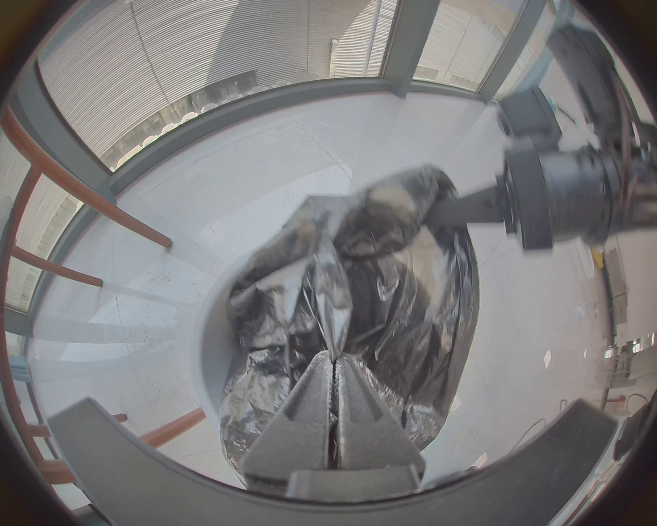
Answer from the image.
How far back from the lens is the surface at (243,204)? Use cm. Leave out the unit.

43.5

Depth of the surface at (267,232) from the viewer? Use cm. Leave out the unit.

41.9

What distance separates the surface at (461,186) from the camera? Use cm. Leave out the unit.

53.6

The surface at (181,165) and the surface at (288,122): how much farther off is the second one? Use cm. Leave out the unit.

9.6

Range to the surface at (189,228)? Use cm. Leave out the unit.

39.9

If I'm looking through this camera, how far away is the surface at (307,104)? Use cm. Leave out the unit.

59.9

